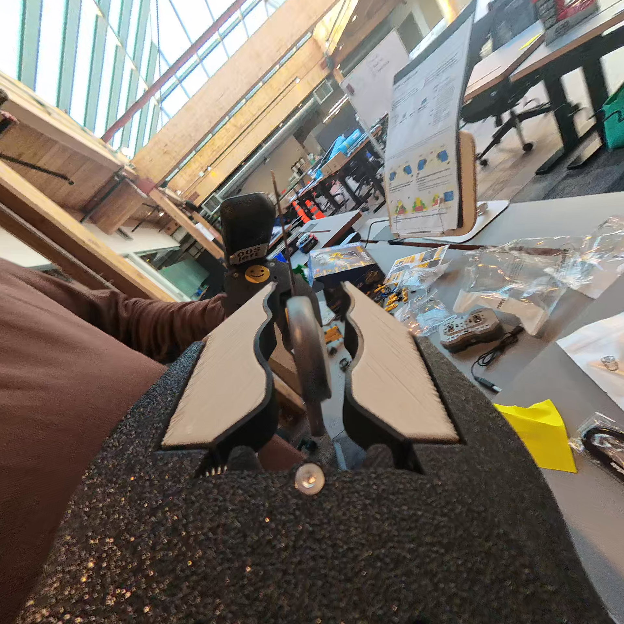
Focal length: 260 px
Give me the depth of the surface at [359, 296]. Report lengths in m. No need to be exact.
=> 0.12 m
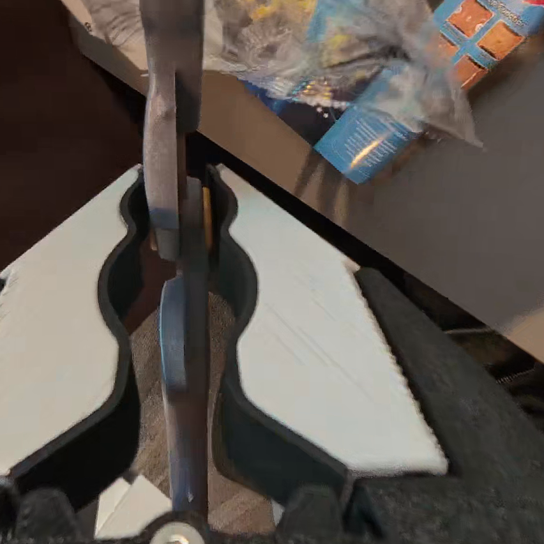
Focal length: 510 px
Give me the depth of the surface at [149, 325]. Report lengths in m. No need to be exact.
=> 1.38 m
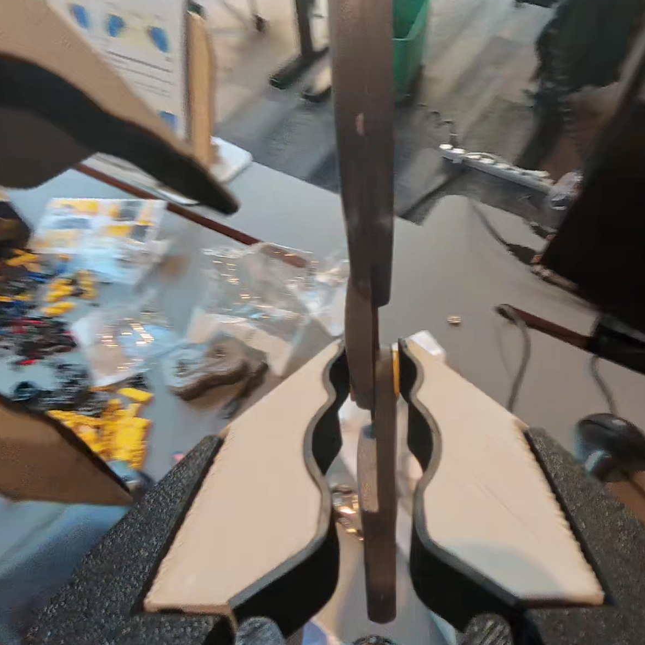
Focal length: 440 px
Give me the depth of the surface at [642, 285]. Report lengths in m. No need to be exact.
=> 0.51 m
